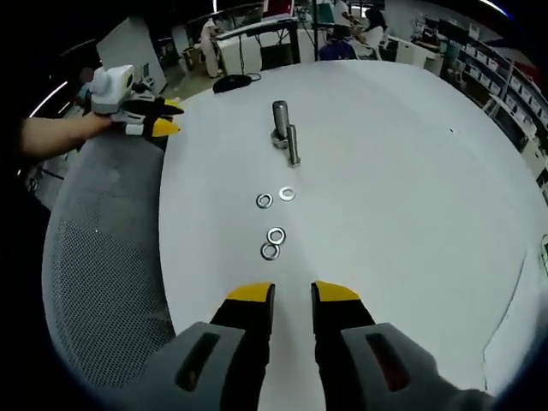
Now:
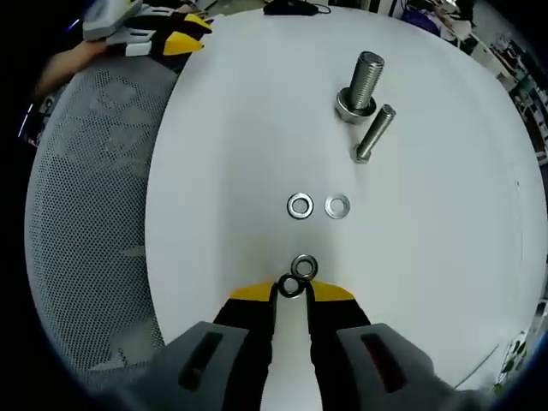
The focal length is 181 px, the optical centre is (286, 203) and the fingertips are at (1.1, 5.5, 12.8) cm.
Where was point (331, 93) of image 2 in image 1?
[268, 134]
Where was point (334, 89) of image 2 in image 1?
[269, 131]
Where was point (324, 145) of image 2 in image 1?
[270, 165]
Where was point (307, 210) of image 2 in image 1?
[270, 201]
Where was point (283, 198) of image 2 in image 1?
[253, 199]
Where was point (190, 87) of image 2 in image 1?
[176, 159]
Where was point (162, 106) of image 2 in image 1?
[156, 178]
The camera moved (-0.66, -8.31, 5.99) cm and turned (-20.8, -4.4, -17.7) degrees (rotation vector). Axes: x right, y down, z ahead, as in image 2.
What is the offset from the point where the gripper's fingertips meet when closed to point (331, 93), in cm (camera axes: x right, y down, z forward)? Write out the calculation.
Match in image 1: (268, 134)
Lens distortion: too large to triangulate
Estimated depth ≈ 15.4 cm
Right of the camera ≈ 4.6 cm
Down from the camera ≈ -11.1 cm
From the fingertips = (right, down, depth) - fingertips = (4.6, -11.1, 15.4) - (1.1, 5.5, 12.8) = (3.5, -16.6, 2.6) cm
Between the fingers? no
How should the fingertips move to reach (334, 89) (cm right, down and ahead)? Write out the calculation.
Match in image 1: (269, 131)
Lens distortion: too large to triangulate
Estimated depth ≈ 15.5 cm
Right of the camera ≈ 4.9 cm
Down from the camera ≈ -11.8 cm
From the fingertips = (right, down, depth) - fingertips = (4.9, -11.8, 15.5) - (1.1, 5.5, 12.8) = (3.8, -17.3, 2.7) cm
Between the fingers? no
